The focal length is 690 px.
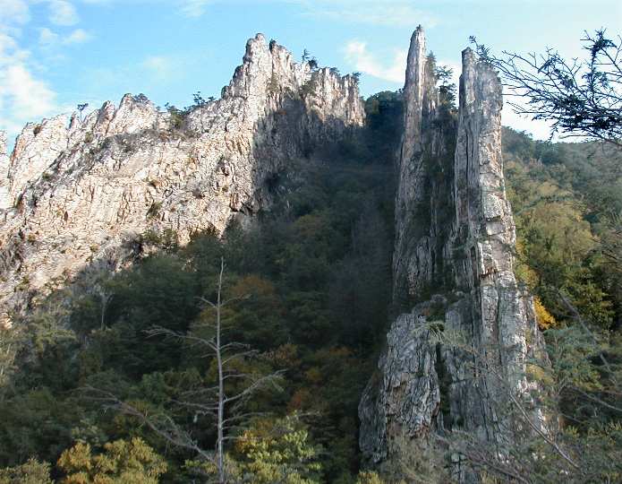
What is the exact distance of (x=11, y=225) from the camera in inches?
1416

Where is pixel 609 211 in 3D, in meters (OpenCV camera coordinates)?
(2.56, -0.26, 5.90)

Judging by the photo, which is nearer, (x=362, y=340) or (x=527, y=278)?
(x=527, y=278)

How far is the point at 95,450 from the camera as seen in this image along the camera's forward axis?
794 inches

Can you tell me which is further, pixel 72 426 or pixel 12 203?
pixel 12 203

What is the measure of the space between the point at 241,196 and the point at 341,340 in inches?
618

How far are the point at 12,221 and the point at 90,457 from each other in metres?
20.9

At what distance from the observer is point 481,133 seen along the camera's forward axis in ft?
80.7

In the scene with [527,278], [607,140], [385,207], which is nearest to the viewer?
[607,140]

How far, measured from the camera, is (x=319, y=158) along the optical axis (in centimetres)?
4728

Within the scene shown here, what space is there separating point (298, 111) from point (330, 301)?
72.8ft

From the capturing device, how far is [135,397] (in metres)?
22.2

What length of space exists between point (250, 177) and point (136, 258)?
29.9ft

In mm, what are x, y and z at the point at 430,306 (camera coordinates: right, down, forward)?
(3980, 2153, 22766)

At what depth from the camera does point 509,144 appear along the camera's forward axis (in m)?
47.8

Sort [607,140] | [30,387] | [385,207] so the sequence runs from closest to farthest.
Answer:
[607,140], [30,387], [385,207]

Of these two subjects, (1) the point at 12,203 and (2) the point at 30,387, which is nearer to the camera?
(2) the point at 30,387

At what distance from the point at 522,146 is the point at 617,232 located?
144 ft

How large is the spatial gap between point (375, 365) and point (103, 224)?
19.2m

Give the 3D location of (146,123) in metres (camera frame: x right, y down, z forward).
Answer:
(-10.08, -7.26, 42.00)

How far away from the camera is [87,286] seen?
112 ft

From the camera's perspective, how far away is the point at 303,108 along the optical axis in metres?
48.1

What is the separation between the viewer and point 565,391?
676 cm
